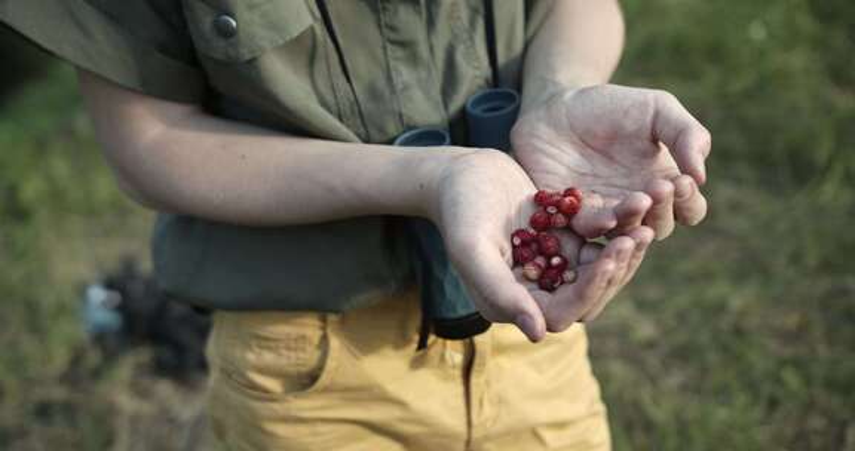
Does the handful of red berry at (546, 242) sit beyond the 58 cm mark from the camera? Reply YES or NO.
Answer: YES
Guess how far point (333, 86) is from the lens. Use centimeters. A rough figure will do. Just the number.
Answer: 96
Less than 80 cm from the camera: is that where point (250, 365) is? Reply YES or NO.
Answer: NO
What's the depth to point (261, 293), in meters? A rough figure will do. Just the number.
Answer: 1.00
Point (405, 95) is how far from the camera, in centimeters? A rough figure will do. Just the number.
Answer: 98
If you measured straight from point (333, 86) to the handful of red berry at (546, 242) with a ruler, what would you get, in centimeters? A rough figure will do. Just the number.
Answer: 18
